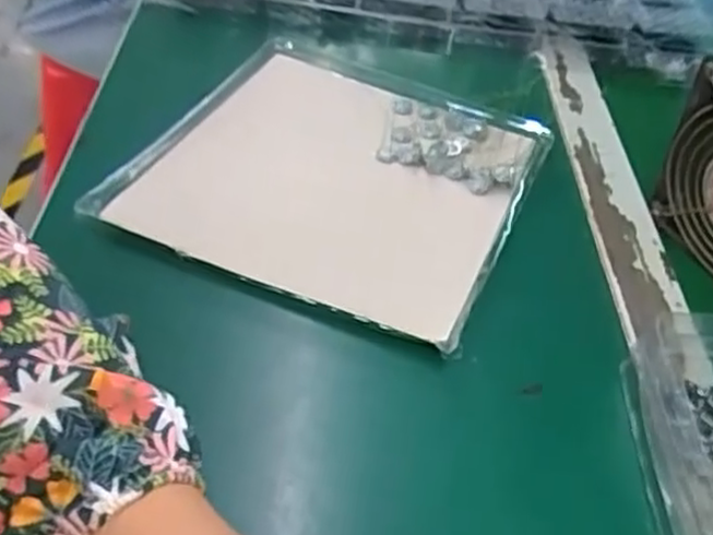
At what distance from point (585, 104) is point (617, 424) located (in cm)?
28.2

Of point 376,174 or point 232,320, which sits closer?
point 232,320

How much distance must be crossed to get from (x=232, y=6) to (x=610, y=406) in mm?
407

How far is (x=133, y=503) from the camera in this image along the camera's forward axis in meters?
0.24

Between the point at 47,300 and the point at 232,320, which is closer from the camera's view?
the point at 47,300

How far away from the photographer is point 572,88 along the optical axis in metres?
0.56

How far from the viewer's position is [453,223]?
0.46 m

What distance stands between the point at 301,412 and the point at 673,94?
405 mm

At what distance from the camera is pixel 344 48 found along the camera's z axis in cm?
58.9

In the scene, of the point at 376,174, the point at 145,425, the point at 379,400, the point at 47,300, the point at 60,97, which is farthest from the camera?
the point at 60,97

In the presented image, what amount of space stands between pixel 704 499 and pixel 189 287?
264 millimetres

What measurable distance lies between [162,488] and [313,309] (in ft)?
0.51

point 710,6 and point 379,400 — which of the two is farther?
point 710,6

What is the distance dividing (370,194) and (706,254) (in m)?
0.21

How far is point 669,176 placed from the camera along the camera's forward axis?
44.6 centimetres

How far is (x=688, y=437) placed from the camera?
0.33 m

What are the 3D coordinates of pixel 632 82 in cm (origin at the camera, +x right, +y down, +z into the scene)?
(22.5, -15.0, 59.5)

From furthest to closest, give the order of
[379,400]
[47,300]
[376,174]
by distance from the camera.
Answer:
[376,174] > [379,400] > [47,300]

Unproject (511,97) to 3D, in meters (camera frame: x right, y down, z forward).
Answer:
(0.106, -0.115, 0.507)

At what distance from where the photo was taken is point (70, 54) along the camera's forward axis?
3.565 feet

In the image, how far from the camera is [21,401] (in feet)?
0.85

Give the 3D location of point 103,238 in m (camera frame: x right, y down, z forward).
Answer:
(-0.126, -0.016, 0.413)

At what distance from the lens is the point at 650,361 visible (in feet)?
1.14
